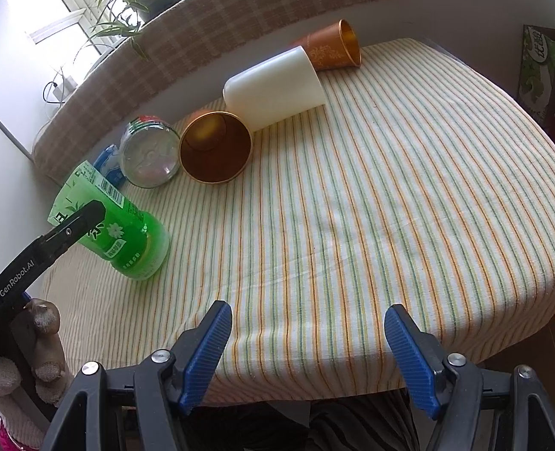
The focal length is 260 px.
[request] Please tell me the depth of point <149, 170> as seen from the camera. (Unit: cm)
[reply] 28.8 cm
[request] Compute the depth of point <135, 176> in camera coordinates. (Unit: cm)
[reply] 28.0 cm
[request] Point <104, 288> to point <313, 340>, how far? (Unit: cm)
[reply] 26.2 cm
